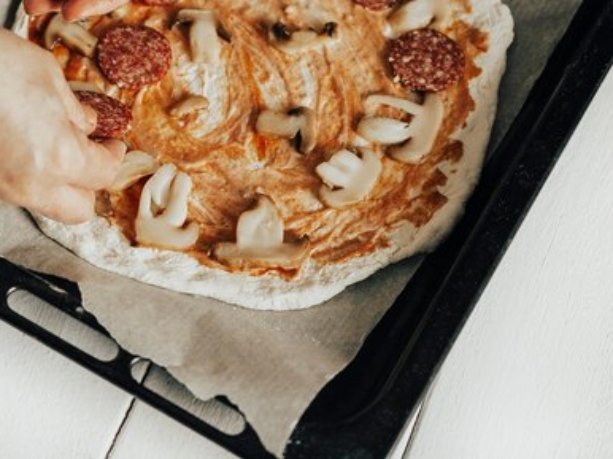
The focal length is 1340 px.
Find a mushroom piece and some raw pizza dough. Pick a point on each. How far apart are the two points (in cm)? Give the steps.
Mushroom piece: at (261, 240), depth ≈ 77.8 cm
Raw pizza dough: at (400, 235), depth ≈ 78.0 cm
Gap in the image plane ≈ 8.1 cm
Depth gap = 78.0 - 77.8 = 0.2 cm
Straight-line distance = √(gap in the image plane² + depth gap²) = √(8.1² + 0.2²) = 8.1 cm
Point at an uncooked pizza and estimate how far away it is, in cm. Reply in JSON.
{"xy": [278, 88], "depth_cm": 82.2}
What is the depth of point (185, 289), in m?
0.770
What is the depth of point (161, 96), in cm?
82.4
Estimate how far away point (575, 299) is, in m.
0.795
